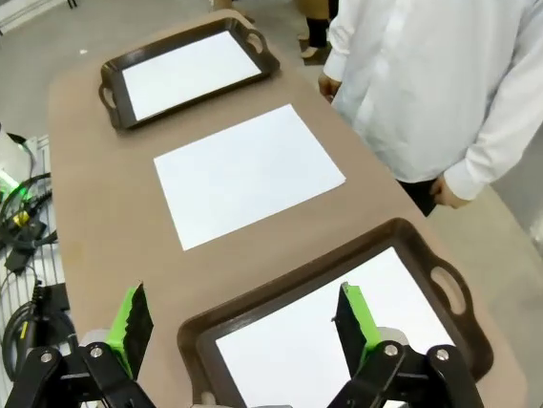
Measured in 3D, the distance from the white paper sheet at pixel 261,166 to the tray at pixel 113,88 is 0.447 m.
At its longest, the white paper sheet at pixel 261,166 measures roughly 0.295 m.
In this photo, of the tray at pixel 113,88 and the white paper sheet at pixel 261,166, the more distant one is the tray.
